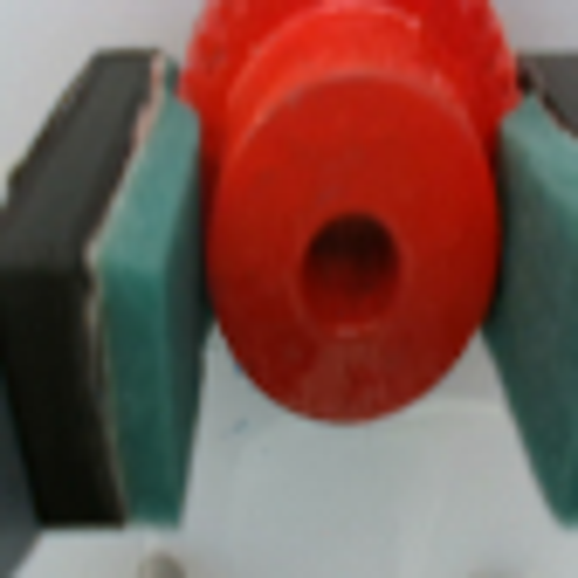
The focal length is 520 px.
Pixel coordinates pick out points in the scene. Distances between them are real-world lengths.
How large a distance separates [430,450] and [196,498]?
16.2 centimetres

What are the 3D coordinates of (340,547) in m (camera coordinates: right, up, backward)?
(0.036, -0.188, -0.353)

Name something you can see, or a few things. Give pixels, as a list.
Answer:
- red gear (340, 237)

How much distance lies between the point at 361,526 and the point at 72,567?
0.232 m

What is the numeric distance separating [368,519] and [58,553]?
0.242 metres

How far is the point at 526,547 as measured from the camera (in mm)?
359

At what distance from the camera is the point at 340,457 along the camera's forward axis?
0.324 m

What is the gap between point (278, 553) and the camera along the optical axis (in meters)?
0.355

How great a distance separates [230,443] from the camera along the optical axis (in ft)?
1.053

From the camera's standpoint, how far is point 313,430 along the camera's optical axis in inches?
12.51

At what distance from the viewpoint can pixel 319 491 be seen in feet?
1.098

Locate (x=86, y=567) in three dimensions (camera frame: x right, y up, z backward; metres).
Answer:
(-0.164, -0.221, -0.364)

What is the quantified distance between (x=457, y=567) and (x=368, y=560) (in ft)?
0.235

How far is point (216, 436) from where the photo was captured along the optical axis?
1.047ft

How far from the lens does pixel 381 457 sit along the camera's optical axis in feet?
1.062
